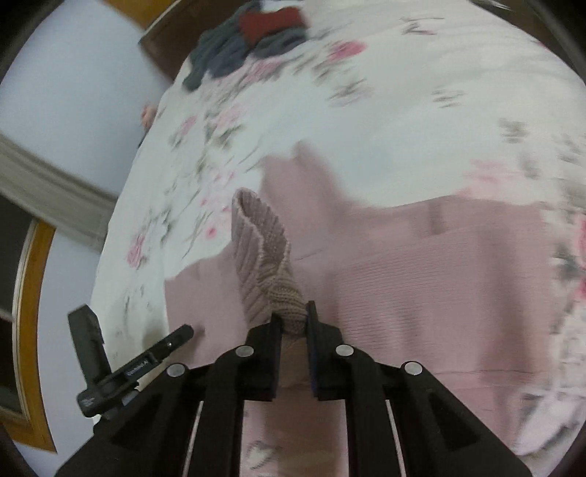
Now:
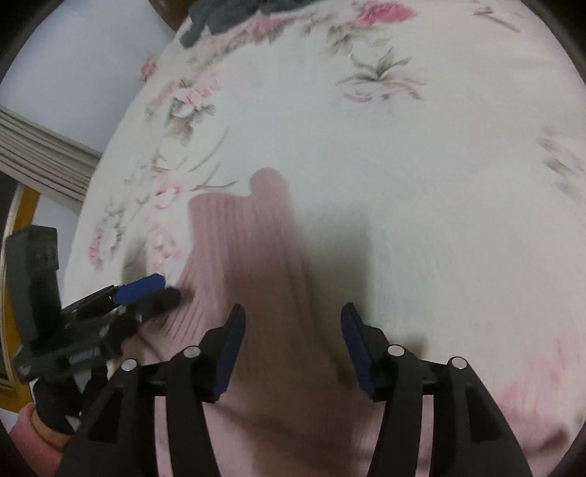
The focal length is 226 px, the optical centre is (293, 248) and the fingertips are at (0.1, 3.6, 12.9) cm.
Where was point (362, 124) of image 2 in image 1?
[345, 115]
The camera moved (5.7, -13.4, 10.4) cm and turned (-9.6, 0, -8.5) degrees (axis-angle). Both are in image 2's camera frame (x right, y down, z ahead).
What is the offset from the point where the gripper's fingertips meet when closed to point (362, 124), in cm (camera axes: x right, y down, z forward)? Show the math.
Same point in image 1: (345, 115)
Lens distortion: too large to triangulate
Depth ≈ 14.2 cm
Right of the camera ≈ 5.1 cm
Down from the camera ≈ -9.2 cm
From the fingertips = (right, down, depth) - fingertips = (5.1, -9.2, 14.2) - (0.1, 3.6, 12.9) = (5.0, -12.8, 1.3) cm
Between the fingers? no
